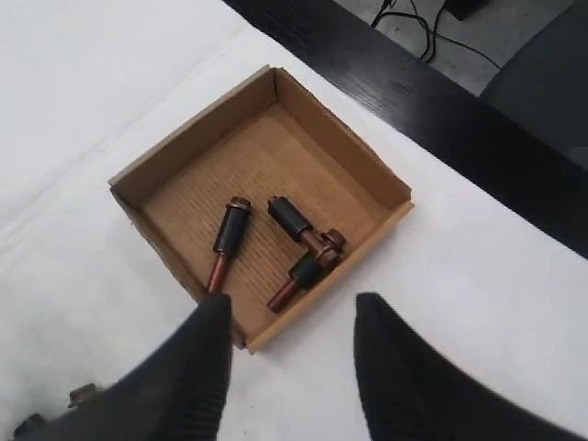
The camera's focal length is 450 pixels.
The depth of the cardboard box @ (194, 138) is 13.3 inches.
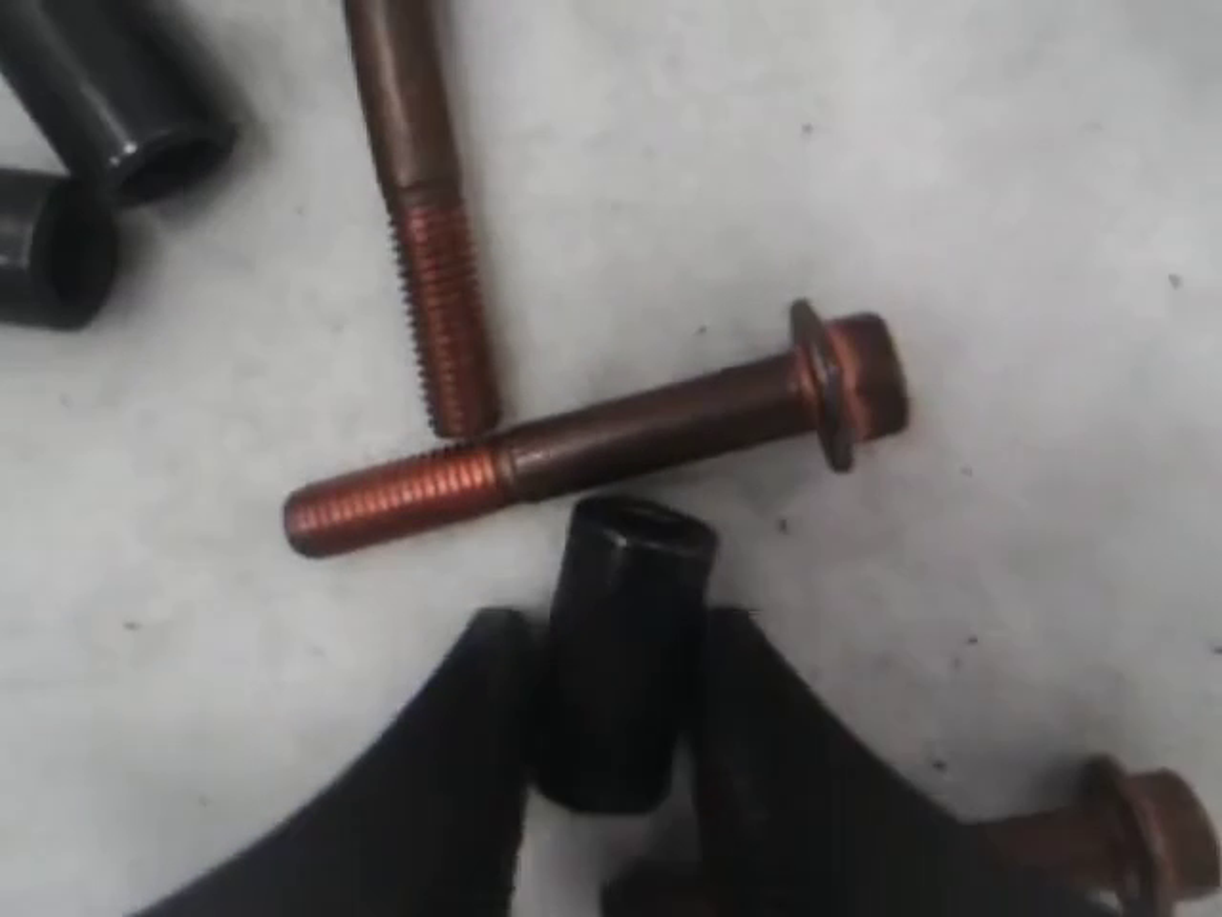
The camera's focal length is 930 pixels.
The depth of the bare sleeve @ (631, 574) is 4.0 inches.
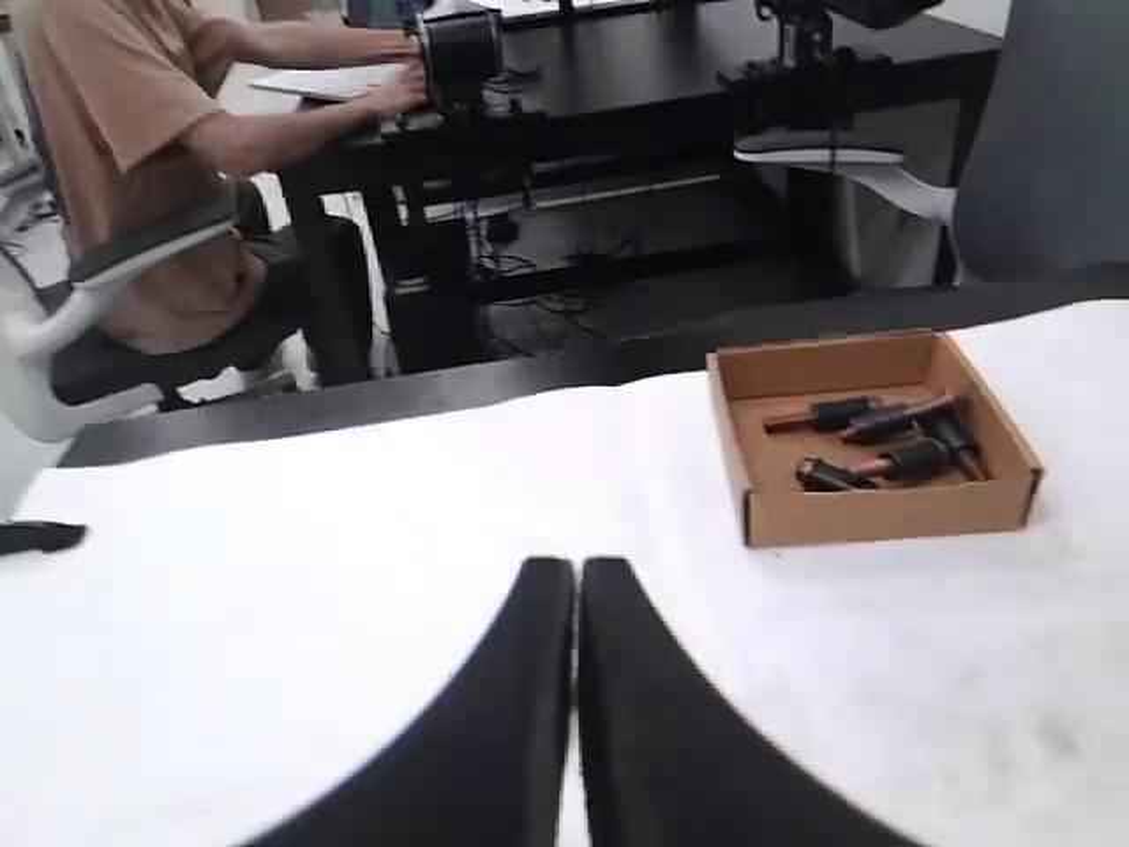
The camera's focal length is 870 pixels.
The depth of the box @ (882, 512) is 18.1 inches.
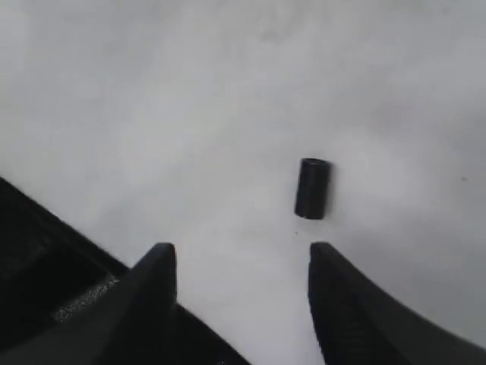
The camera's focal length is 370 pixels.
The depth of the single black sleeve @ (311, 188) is 8.8 inches.
